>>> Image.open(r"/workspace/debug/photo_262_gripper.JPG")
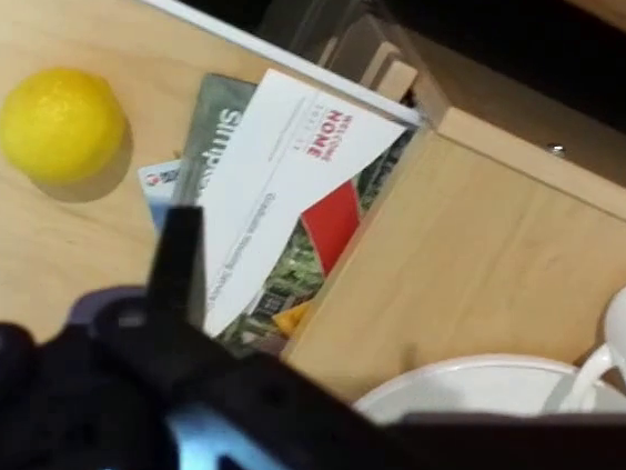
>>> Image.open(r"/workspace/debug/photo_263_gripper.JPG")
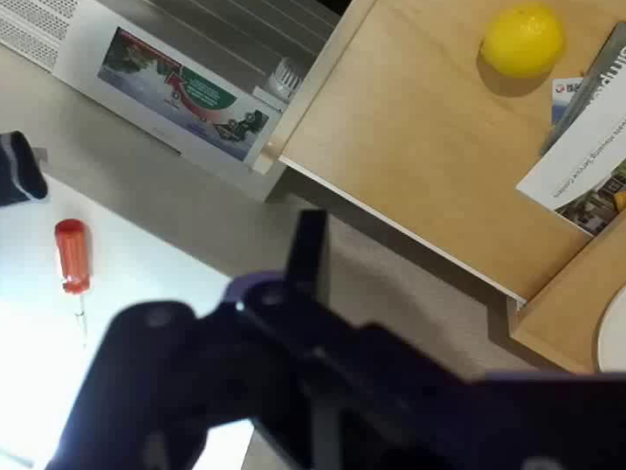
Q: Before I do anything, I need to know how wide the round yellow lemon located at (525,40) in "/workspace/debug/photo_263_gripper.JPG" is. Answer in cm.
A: Close to 7.0 cm.
